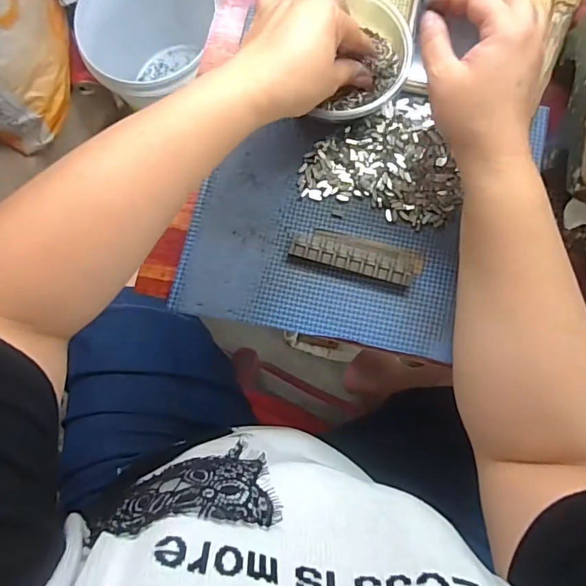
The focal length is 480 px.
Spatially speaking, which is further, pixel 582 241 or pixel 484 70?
pixel 582 241

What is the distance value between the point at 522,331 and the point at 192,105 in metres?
0.252

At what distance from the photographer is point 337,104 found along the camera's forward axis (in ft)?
1.240

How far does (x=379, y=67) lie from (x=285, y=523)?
326mm

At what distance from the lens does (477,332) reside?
0.332m

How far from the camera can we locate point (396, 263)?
14.96 inches

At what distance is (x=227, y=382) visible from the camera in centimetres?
63.2

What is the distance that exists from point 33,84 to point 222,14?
58.3 cm

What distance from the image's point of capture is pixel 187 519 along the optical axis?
0.784ft

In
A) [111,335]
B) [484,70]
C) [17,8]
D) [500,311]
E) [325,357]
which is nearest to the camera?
[484,70]

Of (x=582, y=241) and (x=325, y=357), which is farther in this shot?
(x=325, y=357)

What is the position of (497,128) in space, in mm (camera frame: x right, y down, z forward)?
(128, -104, 297)

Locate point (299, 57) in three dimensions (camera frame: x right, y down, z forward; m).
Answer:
(0.004, -0.153, 0.300)

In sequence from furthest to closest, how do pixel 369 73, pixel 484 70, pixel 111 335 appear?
pixel 111 335 → pixel 369 73 → pixel 484 70

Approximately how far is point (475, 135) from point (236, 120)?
0.153 m

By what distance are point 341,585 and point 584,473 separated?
165 millimetres

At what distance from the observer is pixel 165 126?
0.899ft

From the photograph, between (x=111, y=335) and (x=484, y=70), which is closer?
(x=484, y=70)

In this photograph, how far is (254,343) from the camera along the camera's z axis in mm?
1147

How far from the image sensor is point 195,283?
1.279ft

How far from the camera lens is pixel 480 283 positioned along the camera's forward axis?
327 mm

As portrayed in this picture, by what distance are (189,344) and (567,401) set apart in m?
0.421

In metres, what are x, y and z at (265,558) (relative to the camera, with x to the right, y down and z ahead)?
(-0.014, 0.133, 0.248)
